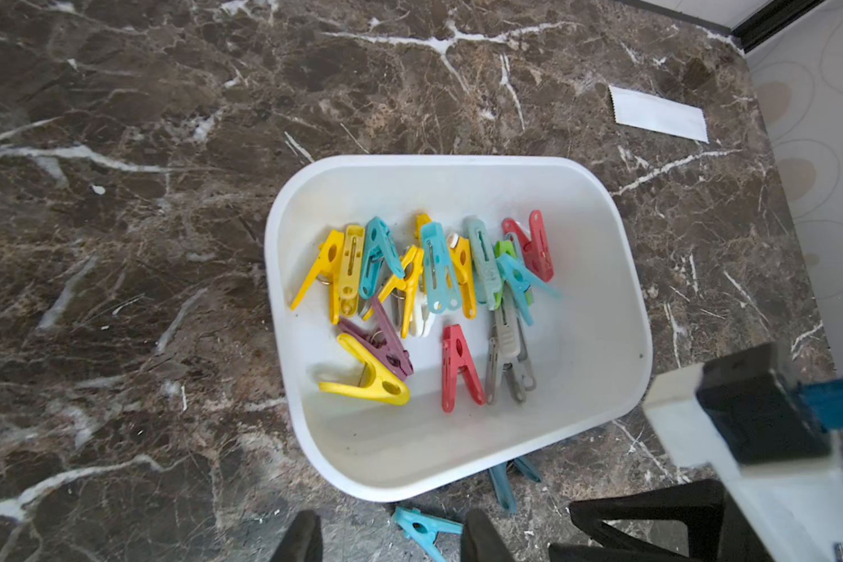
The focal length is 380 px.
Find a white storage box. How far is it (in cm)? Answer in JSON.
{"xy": [385, 453], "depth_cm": 22.9}
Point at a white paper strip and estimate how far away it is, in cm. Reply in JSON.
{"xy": [641, 110], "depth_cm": 40.5}
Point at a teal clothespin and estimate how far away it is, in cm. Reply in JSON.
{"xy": [419, 526], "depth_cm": 24.1}
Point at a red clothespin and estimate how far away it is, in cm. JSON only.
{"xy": [457, 352], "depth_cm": 26.7}
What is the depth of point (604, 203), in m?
0.27
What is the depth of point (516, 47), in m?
0.35
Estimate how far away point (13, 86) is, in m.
0.20
